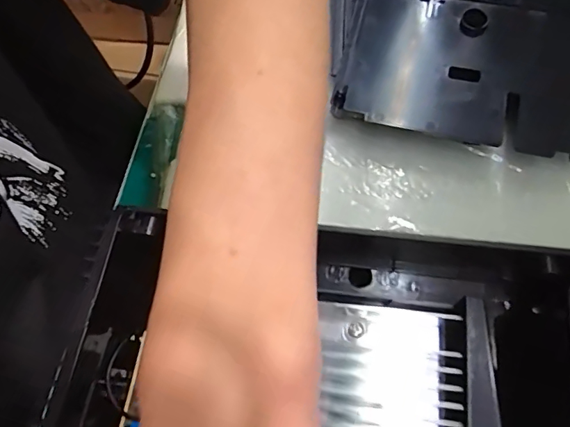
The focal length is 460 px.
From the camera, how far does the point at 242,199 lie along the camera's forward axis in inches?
5.50

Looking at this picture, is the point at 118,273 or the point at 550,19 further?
the point at 550,19

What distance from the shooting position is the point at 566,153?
303mm

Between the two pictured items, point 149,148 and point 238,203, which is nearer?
point 238,203

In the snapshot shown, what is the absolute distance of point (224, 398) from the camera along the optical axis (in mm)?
121

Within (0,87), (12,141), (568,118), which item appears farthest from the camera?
(568,118)

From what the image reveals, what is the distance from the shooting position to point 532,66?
319mm

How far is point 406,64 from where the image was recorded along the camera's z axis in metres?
0.329

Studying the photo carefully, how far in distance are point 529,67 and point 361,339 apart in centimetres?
24.8

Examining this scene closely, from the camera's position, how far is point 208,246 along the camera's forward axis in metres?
0.135

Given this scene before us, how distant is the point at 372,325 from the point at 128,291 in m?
0.109

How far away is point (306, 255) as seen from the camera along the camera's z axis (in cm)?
14.2

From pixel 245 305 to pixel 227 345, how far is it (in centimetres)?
1.1

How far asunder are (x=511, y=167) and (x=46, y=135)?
311mm

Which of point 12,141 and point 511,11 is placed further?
point 511,11

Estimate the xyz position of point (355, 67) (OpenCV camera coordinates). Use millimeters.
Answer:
(53, -109, 332)

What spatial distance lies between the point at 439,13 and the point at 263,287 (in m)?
0.301

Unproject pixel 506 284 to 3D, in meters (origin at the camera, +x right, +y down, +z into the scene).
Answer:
(0.099, 0.032, 0.200)

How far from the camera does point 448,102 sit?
1.037 ft

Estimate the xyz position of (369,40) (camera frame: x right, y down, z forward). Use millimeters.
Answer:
(65, -133, 341)

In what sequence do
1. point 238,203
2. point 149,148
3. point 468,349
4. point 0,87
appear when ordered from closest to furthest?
1. point 238,203
2. point 468,349
3. point 0,87
4. point 149,148

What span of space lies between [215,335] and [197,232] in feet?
0.099

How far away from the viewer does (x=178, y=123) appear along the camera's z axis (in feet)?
1.213
